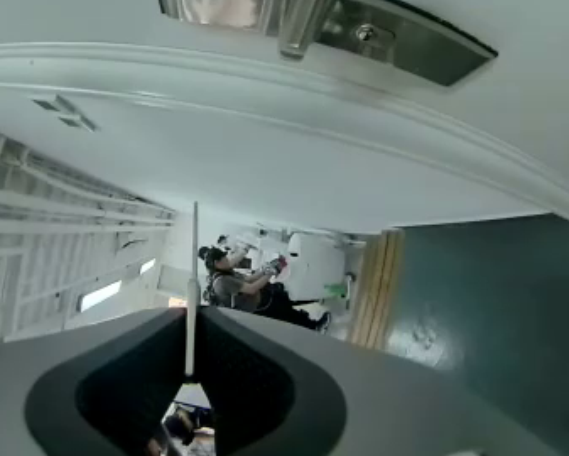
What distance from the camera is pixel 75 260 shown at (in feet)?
5.95

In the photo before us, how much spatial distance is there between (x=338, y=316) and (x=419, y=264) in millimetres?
1302

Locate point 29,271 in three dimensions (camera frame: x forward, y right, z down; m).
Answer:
(1.224, -1.734, 0.392)

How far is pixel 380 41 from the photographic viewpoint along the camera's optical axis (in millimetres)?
206

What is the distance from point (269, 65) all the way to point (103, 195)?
2311 mm

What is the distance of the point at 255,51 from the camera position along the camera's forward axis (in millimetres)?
239

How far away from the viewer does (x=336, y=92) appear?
30.2cm

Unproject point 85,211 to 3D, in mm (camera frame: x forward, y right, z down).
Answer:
(1678, -1617, -88)

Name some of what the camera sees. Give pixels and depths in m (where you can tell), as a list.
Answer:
- lock plate [399, 41]: 0.204 m
- key [193, 328]

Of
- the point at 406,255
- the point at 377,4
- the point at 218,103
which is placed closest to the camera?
the point at 377,4

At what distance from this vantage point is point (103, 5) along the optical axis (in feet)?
0.49

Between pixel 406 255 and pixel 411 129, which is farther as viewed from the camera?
pixel 406 255

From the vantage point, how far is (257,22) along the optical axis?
0.19 meters

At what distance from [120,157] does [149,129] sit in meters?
0.48

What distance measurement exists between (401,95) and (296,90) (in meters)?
0.13

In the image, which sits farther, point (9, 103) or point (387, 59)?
point (9, 103)

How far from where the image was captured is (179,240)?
449.5cm

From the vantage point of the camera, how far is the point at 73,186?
1396 millimetres
